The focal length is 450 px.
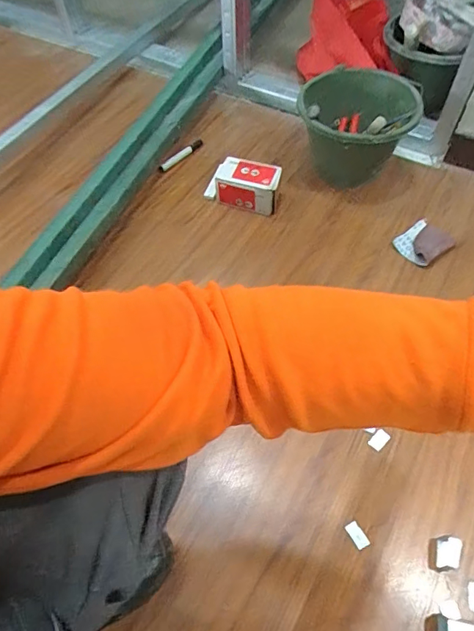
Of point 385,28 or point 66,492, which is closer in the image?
point 66,492

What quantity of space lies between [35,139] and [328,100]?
0.657 meters

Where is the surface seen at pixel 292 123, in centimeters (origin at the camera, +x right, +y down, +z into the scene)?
(14.2, -49.2, 114.6)

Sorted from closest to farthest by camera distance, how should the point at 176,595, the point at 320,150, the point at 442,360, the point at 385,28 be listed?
the point at 442,360
the point at 176,595
the point at 320,150
the point at 385,28

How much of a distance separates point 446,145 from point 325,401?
99.2 centimetres

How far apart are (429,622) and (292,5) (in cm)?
163.3

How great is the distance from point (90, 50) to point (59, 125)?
328mm

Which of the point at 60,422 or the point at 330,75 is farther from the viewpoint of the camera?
the point at 330,75

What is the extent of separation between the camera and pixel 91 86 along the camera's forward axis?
103.0 centimetres

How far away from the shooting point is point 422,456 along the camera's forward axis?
692 millimetres

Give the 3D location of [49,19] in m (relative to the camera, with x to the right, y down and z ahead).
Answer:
(-0.460, -0.725, 1.095)

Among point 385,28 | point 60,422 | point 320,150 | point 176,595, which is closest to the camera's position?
point 60,422

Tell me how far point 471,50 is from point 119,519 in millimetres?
1083

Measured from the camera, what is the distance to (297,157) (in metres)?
1.074

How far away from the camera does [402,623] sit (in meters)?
0.571

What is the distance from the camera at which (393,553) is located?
61.8 cm

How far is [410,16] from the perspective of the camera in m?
1.008

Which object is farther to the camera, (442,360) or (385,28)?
(385,28)

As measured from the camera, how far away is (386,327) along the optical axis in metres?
0.249

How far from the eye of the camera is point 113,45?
1156 millimetres

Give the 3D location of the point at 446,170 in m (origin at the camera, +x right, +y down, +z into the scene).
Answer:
(0.492, -0.340, 1.048)

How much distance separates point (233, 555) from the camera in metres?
0.626

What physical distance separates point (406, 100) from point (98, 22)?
768 millimetres
